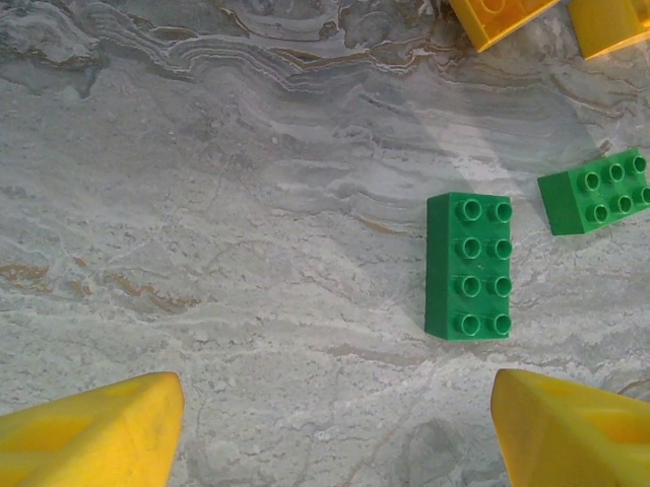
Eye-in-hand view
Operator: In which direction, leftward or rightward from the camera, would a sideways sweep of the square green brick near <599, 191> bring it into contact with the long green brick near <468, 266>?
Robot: leftward
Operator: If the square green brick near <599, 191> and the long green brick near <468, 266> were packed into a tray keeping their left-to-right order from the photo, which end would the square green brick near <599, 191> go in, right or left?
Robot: right
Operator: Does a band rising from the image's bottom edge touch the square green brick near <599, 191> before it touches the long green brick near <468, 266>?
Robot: no
